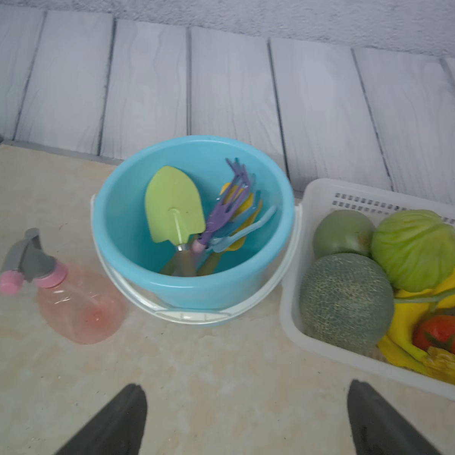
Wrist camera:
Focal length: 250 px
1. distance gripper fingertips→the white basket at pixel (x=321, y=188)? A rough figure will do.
0.36 metres
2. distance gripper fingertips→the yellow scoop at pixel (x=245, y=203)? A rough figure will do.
0.25 metres
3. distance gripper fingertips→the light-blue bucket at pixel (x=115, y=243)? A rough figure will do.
0.21 metres
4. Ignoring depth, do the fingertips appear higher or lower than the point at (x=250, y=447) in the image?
higher
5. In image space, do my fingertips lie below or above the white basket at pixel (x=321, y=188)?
below
